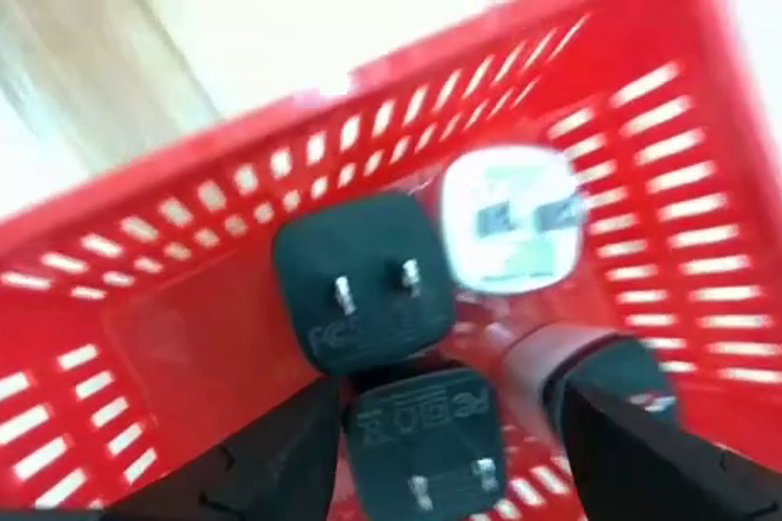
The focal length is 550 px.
- For this image, determine the depth of the red tray at column 114, row 322. I need it in cm. Say it as you would aloud.
- Thirteen centimetres.
- What lateral offset separates the red tray at column 114, row 322 from the gripper's fingertips, in cm? Say it as you would aloud.
- Left by eight centimetres.
